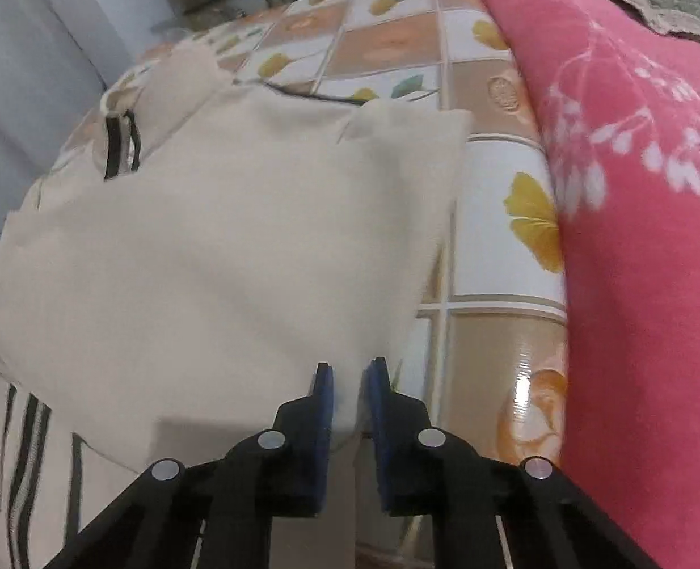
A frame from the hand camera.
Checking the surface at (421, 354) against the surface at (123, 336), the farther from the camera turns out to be the surface at (123, 336).
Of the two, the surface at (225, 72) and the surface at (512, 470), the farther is the surface at (225, 72).
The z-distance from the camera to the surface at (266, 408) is 0.124 metres.
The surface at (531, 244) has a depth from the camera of 0.131 metres.
